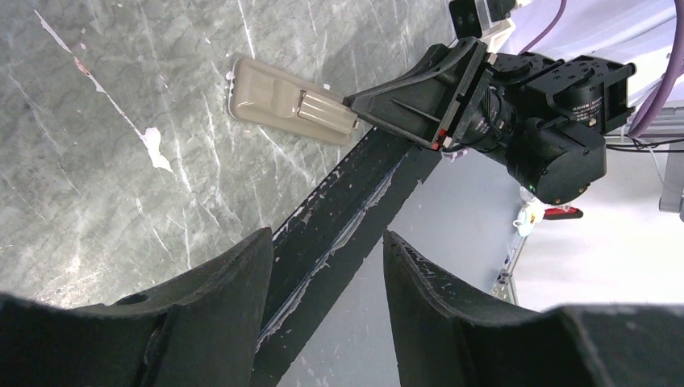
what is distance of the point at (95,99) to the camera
About 8.5 inches
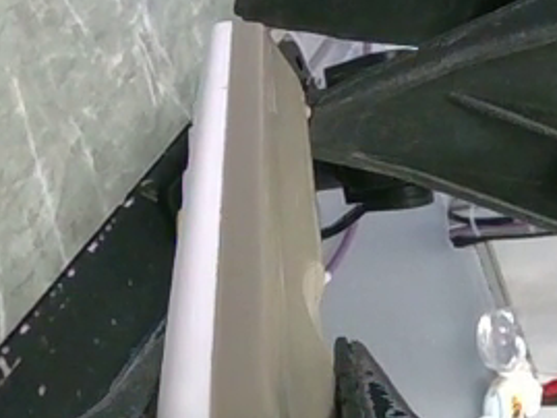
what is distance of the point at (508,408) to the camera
About 35.1 inches
